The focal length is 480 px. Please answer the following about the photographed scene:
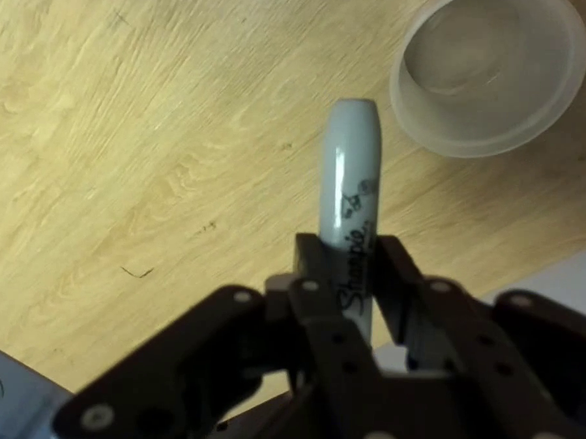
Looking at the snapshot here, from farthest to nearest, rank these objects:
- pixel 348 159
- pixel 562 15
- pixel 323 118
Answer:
pixel 323 118 > pixel 562 15 > pixel 348 159

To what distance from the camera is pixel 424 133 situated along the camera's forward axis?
335 millimetres

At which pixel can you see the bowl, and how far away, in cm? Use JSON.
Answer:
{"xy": [543, 71], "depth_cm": 34.2}

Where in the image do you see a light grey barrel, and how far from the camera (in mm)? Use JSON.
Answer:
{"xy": [349, 170], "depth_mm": 156}

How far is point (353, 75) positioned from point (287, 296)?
1.005ft

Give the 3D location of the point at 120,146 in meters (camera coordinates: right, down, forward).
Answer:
(-0.164, -0.069, 0.444)

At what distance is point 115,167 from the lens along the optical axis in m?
0.46

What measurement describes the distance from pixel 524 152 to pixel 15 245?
0.53 meters

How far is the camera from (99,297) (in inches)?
22.35

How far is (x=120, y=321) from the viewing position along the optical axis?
59.0 cm

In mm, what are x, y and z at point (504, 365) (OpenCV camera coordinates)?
(39, 27, 94)

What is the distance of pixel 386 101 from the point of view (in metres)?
0.41

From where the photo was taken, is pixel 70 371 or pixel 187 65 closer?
pixel 187 65

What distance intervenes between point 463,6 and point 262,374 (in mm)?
334

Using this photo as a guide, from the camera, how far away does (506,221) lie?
46.8 centimetres

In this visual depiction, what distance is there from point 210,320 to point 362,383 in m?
0.04

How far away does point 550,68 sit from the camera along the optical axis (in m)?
0.34

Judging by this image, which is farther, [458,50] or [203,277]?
[203,277]

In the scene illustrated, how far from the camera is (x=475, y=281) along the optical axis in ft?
1.67
